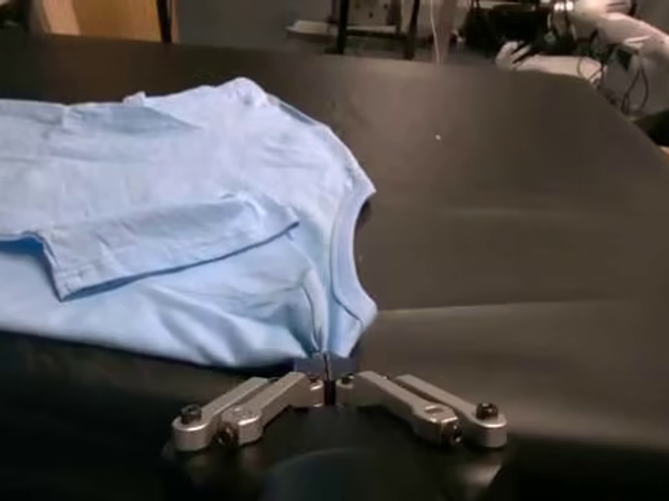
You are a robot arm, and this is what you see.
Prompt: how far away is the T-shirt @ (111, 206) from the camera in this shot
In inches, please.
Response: About 13.7 inches.

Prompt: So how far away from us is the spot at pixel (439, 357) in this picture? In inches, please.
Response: About 11.0 inches.

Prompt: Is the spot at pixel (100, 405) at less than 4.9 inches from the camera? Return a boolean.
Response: False

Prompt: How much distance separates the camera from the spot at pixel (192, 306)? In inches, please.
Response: About 10.6 inches.

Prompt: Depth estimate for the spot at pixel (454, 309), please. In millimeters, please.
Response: About 312 millimeters.

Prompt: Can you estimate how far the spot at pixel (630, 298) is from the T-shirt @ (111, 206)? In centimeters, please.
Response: About 39.9 centimeters.

